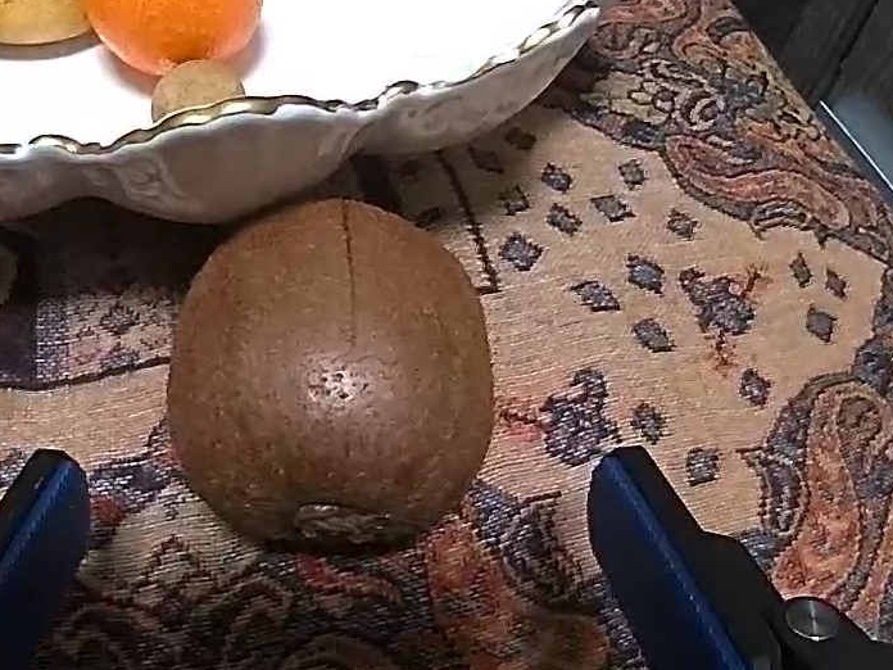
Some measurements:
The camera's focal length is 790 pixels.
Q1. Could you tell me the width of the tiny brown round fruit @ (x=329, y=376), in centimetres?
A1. Just about 5.2 centimetres.

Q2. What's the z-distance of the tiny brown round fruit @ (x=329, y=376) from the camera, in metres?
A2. Estimated at 0.115 metres.

